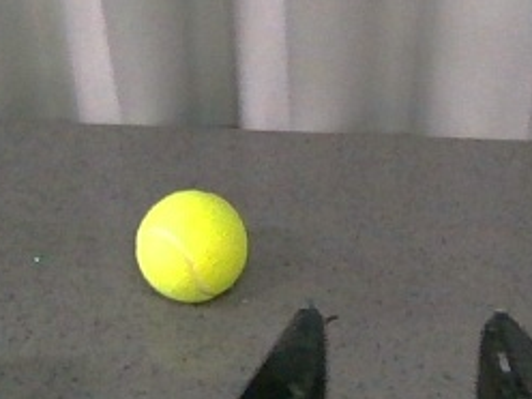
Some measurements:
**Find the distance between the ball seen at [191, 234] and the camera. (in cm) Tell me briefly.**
In this image, the depth of the ball seen at [191, 234] is roughly 49.4 cm.

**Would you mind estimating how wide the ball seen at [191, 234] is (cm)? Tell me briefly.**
The width of the ball seen at [191, 234] is 6.5 cm.

